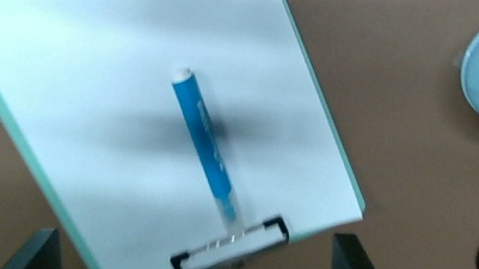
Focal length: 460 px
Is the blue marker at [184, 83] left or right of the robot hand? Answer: Left
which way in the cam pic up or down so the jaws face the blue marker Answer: Up
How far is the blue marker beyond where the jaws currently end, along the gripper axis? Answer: 160 mm
